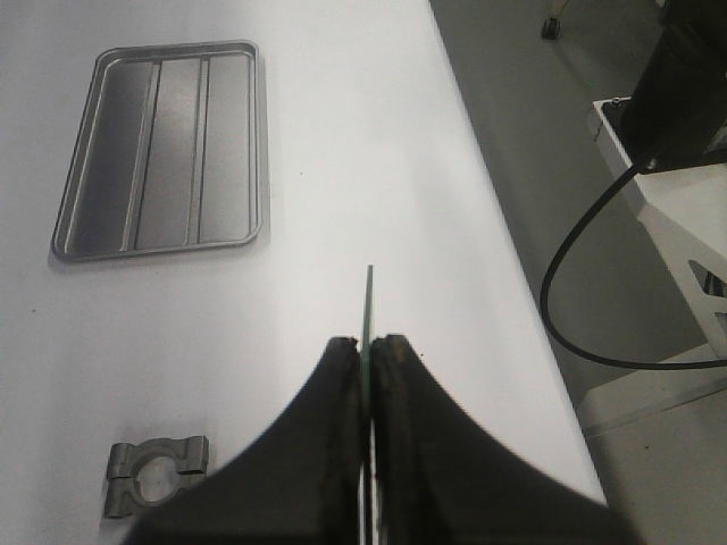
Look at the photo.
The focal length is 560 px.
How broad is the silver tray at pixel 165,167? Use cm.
14.4 cm
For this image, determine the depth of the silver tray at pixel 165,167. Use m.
0.446 m
